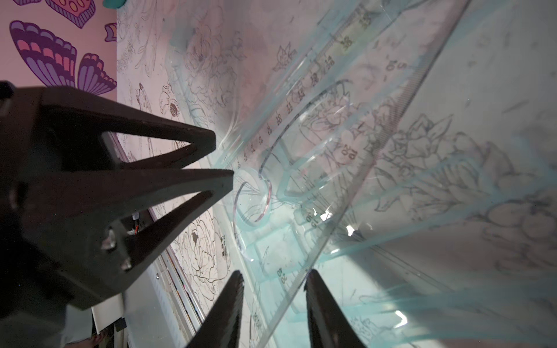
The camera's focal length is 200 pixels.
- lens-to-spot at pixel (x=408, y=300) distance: 91 mm.
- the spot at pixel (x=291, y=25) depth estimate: 122 mm.
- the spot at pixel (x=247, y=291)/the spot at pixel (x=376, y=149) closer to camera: The spot at pixel (x=376, y=149).
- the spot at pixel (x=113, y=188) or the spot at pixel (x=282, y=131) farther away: The spot at pixel (x=282, y=131).
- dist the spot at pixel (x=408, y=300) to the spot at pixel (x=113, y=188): 133 mm.
